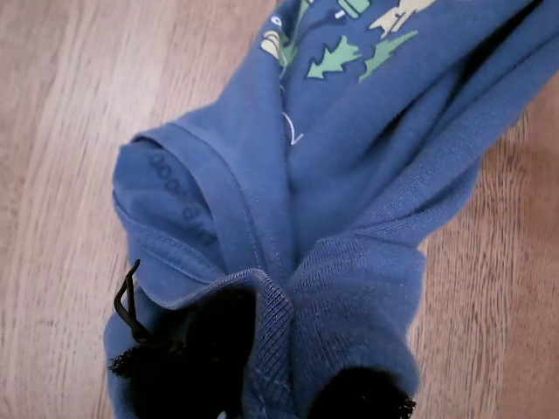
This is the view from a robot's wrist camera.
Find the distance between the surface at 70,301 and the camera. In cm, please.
17 cm.
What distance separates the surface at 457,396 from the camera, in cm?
Roughly 20 cm from the viewpoint.
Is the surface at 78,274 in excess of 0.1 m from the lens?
yes
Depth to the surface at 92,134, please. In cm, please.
Around 17 cm.
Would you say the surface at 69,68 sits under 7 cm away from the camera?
no
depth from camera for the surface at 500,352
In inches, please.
It's 8 in away.
